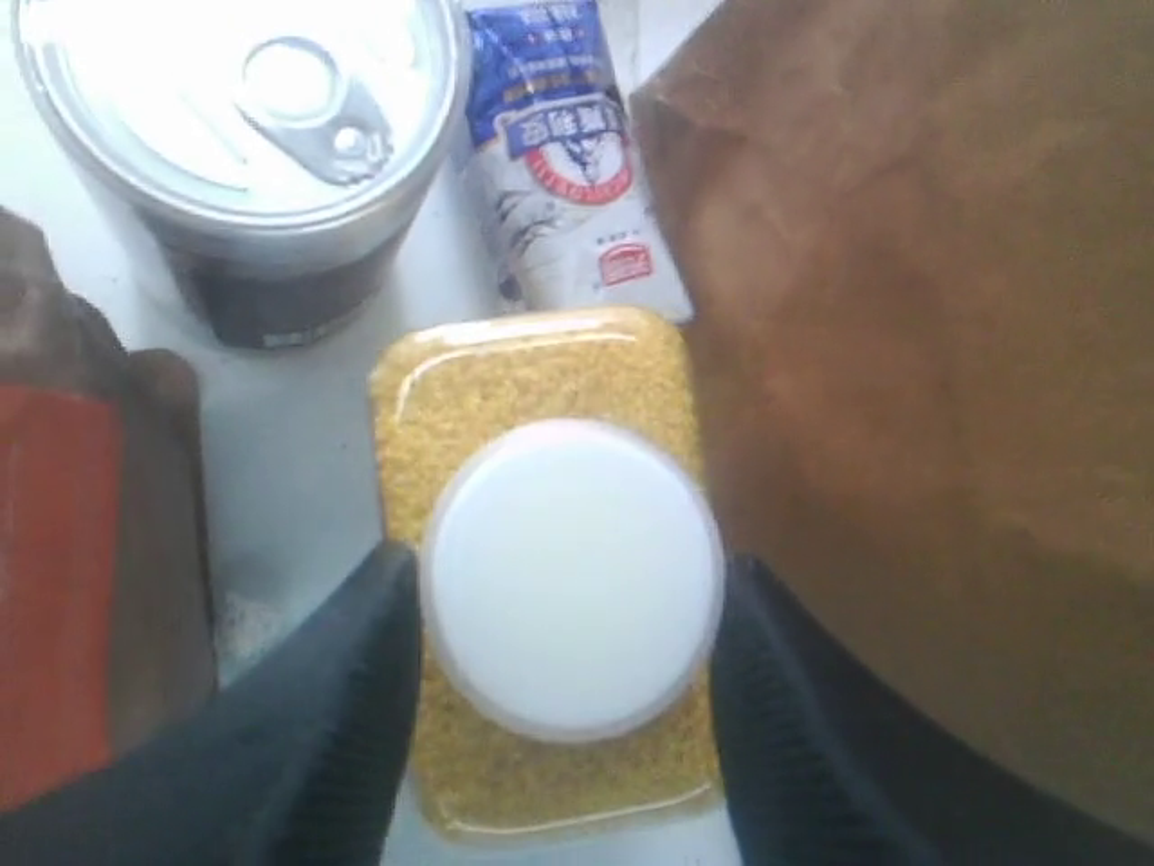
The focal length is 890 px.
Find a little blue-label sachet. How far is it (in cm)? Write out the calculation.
Location: (558, 163)
Edges: (474, 188), (634, 144)
Size in pixels = √((634 − 474)² + (188 − 144)²) = 166 px
Physical size ≈ 4.9 cm
Depth = focal length × physical size / size in pixels = 890 × 4.9 / 166 = 26.3 cm
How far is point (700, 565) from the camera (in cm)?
10.2
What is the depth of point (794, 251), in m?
0.224
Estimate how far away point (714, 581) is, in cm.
10.2
